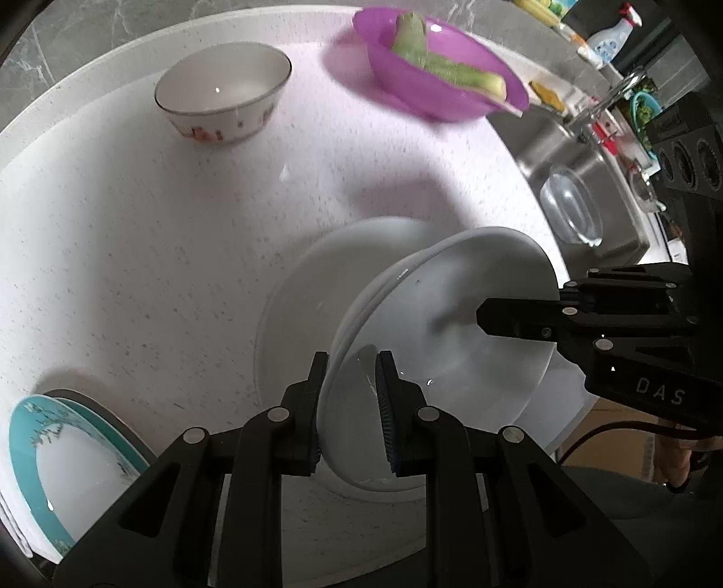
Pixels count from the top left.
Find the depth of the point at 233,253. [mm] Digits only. 181
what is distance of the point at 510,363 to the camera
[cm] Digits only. 13.6
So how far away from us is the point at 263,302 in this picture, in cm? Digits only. 17.9
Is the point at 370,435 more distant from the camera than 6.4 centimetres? Yes
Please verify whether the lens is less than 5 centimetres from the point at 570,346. No
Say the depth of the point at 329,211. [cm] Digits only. 20.7
